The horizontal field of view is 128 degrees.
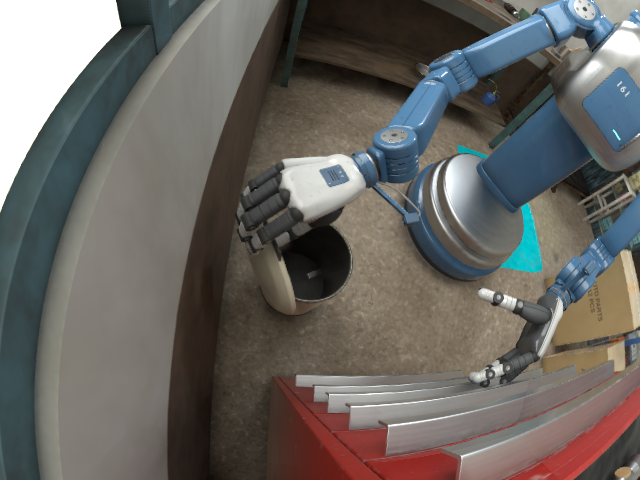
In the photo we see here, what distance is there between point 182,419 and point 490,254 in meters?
1.170

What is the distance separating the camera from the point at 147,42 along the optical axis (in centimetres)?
19.4

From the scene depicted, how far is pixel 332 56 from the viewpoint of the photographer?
4.447 feet

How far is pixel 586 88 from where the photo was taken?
0.451 meters

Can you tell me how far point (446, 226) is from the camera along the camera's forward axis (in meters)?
1.081

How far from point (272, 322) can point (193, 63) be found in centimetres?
90.3

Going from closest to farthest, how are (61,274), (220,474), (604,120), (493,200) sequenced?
(61,274), (604,120), (220,474), (493,200)

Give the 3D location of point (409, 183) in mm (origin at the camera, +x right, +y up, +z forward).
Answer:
(464, 293, 1418)

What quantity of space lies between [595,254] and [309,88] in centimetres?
159.7

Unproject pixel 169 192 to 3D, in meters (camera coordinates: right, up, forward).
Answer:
(-0.187, 0.059, 0.319)

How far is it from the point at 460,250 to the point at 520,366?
720 millimetres

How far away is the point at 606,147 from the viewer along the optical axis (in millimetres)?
487

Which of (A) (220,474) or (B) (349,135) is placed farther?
(B) (349,135)

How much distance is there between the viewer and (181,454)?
16.06 inches

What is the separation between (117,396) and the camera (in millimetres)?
195

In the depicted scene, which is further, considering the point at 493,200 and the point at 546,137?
the point at 493,200

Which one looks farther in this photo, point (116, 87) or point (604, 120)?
point (604, 120)

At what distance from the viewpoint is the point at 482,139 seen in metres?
1.775

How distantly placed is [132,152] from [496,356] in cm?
158.6

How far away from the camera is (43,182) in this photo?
0.385 ft

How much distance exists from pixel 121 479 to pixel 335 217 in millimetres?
463

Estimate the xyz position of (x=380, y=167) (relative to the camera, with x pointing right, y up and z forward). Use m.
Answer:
(0.099, 0.119, 0.454)

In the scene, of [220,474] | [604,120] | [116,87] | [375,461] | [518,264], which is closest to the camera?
[116,87]
